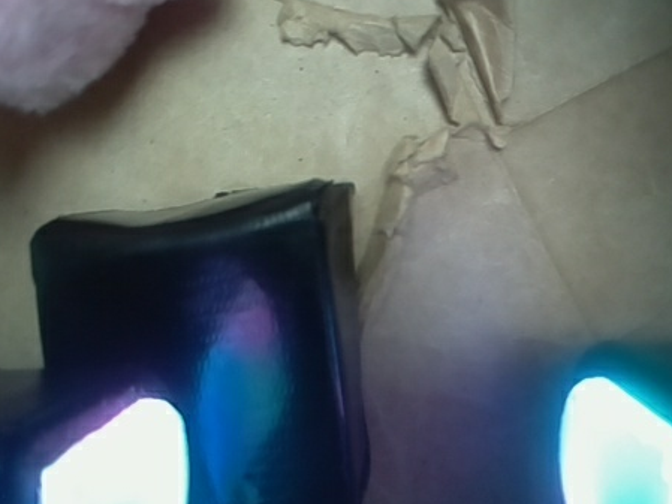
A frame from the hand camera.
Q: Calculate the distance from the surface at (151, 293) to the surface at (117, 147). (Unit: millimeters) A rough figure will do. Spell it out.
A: thirty millimetres
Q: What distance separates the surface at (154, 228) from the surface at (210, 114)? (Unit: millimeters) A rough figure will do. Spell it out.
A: twenty-five millimetres
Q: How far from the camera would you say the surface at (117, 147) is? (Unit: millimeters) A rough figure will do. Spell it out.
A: seventy-eight millimetres
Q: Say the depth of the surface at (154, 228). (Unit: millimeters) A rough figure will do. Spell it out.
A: sixty-one millimetres
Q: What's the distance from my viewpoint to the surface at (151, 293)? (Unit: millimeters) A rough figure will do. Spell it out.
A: sixty-two millimetres
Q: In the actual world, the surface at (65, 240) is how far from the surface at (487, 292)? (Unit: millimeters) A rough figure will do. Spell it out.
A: sixty-two millimetres
